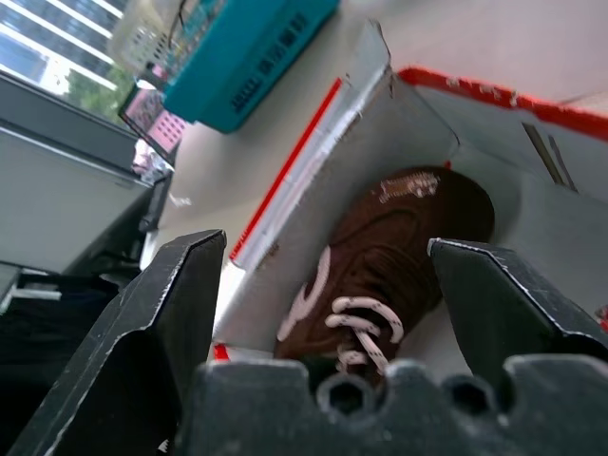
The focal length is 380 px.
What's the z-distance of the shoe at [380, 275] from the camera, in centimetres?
roughly 16.1 centimetres
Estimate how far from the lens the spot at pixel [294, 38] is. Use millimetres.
roughly 366 millimetres
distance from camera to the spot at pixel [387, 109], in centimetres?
roughly 17.3 centimetres
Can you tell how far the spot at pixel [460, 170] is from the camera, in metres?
roughly 0.182 metres
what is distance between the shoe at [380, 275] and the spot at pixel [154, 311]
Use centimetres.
roughly 11.7 centimetres
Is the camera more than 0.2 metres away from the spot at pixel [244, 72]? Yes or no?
yes
